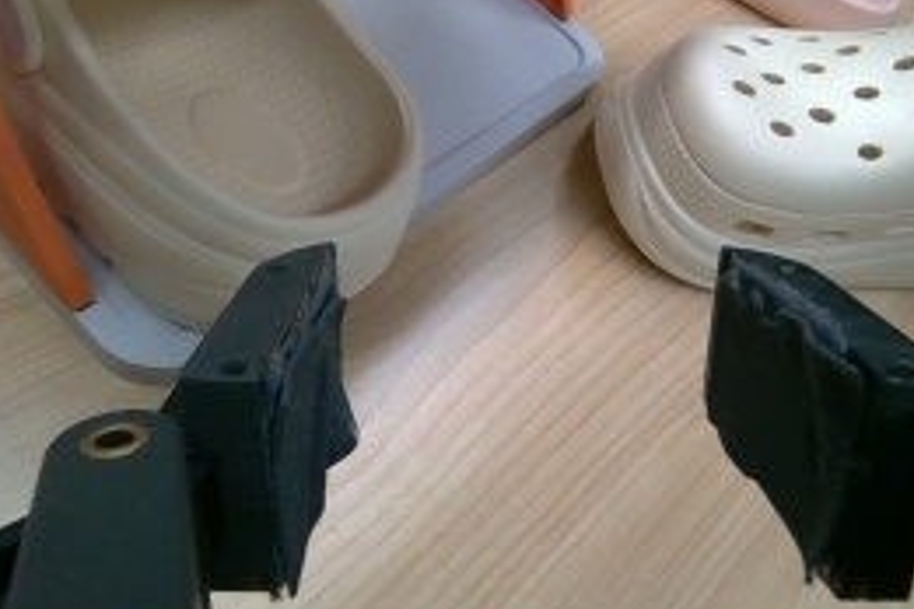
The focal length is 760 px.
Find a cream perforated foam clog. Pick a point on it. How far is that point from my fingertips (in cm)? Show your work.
Where the fingertips would meet: at (519, 307), depth ≈ 11.2 cm
Cream perforated foam clog: at (880, 155), depth ≈ 26.5 cm
Forward = object depth − fingertip depth = 26.5 − 11.2 = 15.3 cm
Right of the fingertips ≈ 14.0 cm
Down from the fingertips ≈ -5.1 cm
Distance = √(forward² + right² + down²) = √(15.3² + 14.0² + (-5.1)²) = 21.4 cm
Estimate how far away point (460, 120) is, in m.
0.287
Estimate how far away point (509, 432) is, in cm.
24.0
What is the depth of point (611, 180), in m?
0.280
